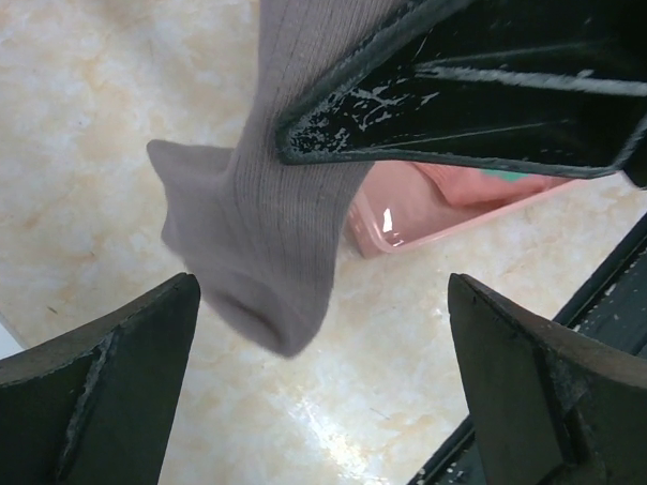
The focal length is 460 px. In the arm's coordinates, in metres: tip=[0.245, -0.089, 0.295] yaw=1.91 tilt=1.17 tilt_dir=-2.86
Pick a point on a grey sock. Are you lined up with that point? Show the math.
Grey sock: at (255, 217)
Going straight down, the gripper lands at: (321, 288)
Error right in the image ≈ -0.022 m
Error up in the image ≈ 0.015 m
Image right, in the arm's axes = (cos(yaw), sin(yaw)) = (cos(1.91), sin(1.91)) = (-0.333, 0.943)
Image up, in the arm's axes = (-sin(yaw), cos(yaw)) = (-0.943, -0.333)
Move = error right × image right + error up × image up = -0.022 × (-0.333, 0.943) + 0.015 × (-0.943, -0.333) = (-0.007, -0.026) m
New position = tip + move = (0.245, -0.089) + (-0.007, -0.026) = (0.238, -0.115) m
Length of the move = √((-0.007)² + (-0.026)²) = 0.027 m
Lined up (within 0.02 m)? 0.027 ≥ 0.02, so no
